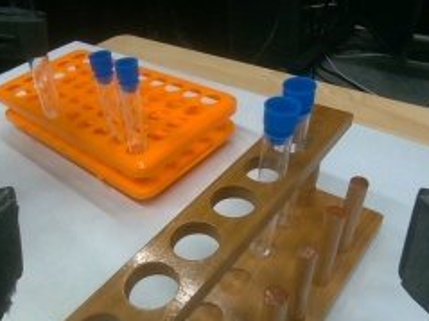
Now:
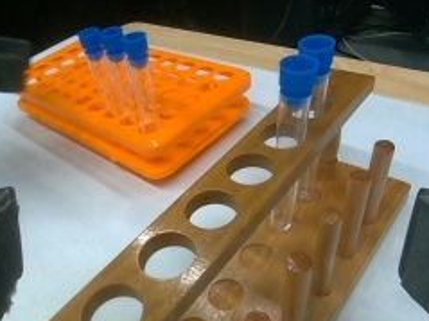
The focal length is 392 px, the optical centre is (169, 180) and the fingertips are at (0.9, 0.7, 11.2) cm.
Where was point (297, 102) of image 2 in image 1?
[279, 141]
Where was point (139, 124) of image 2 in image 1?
[126, 144]
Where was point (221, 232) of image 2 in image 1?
[204, 264]
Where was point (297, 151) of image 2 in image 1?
[277, 186]
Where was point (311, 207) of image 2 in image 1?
[289, 233]
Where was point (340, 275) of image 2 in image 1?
[314, 302]
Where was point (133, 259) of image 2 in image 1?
[119, 288]
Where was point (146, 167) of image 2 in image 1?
[132, 187]
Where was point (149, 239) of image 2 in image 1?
[135, 268]
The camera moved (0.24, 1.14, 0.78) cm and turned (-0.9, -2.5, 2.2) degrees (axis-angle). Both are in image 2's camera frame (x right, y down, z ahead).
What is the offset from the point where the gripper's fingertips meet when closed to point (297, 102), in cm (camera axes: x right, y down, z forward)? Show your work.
In image 1: (279, 141)
Lens distortion: small
Corrected for the turn = (279, 141) rotated by (0.9, 2.5, -2.2) degrees = (296, 130)
Shift in y = 130 − 102 = 28 px
Pixels from centre = 130 − 180 = -50 px
Depth = (focal length × move down − pixels from centre × move ahead) ÷ shift = (392 × 1.14 − (-50) × 0.78) ÷ 28 = (446.88 − (-39)) ÷ 28 = 485.88 ÷ 28 = 17.4 cm
Right of the camera = (x − centre x) × depth ÷ focal length = (297 − 169) × 17.4 ÷ 392 = 5.7 cm
Down from the camera = (y − centre y) × depth ÷ focal length = (102 − 180) × 17.4 ÷ 392 = -3.5 cm
From the fingertips = (right, down, depth) − fingertips = (5.7, -3.5, 17.4) − (0.9, 0.7, 11.2) = (4.8, -4.2, 6.2) cm
Between the fingers? no
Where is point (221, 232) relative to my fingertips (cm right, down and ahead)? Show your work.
In image 1: (204, 264)
Lens distortion: small
Corrected for the turn = (204, 264) rotated by (0.9, 2.5, -2.2) degrees = (224, 256)
Shift in y = 256 − 232 = 24 px
Pixels from centre = 256 − 180 = 76 px
Depth = (focal length × move down − pixels from centre × move ahead) ÷ shift = (392 × 1.14 − 76 × 0.78) ÷ 24 = (446.88 − 59.28) ÷ 24 = 387.6 ÷ 24 = 16.2 cm
Right of the camera = (x − centre x) × depth ÷ focal length = (221 − 169) × 16.2 ÷ 392 = 2.1 cm
Down from the camera = (y − centre y) × depth ÷ focal length = (232 − 180) × 16.2 ÷ 392 = 2.1 cm
From the fingertips = (right, down, depth) − fingertips = (2.1, 2.1, 16.2) − (0.9, 0.7, 11.2) = (1.2, 1.4, 5.0) cm
Between the fingers? no
